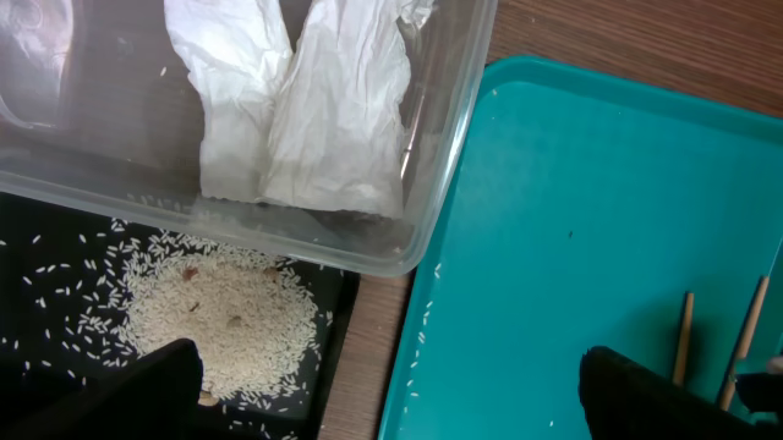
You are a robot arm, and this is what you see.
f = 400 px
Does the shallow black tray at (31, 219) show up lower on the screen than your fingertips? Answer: Nope
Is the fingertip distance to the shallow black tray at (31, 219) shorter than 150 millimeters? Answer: Nope
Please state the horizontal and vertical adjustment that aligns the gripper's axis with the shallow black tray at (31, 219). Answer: 255 millimeters to the left / 49 millimeters down
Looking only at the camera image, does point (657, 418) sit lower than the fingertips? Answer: Yep
